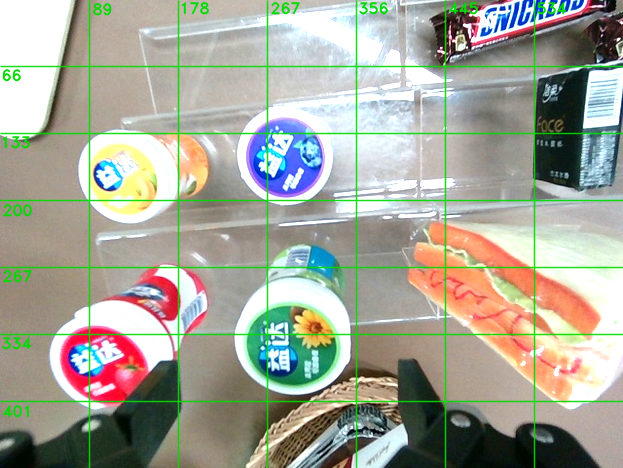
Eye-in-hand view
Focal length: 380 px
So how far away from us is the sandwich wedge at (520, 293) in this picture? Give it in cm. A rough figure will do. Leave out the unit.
17
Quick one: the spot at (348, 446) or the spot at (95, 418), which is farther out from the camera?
spot at (348, 446)
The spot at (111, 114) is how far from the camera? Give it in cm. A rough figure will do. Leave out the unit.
38
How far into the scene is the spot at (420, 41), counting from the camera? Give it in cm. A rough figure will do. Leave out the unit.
35
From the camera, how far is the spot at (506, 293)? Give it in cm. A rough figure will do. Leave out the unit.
18
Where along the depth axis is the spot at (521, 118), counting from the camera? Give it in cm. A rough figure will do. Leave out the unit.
36
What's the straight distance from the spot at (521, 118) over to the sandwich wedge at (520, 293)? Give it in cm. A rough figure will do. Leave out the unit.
26
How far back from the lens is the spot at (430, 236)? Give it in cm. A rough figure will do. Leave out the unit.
23
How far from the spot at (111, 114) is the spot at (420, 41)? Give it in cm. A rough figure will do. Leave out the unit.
31
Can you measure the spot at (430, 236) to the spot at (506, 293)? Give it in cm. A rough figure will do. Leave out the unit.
7
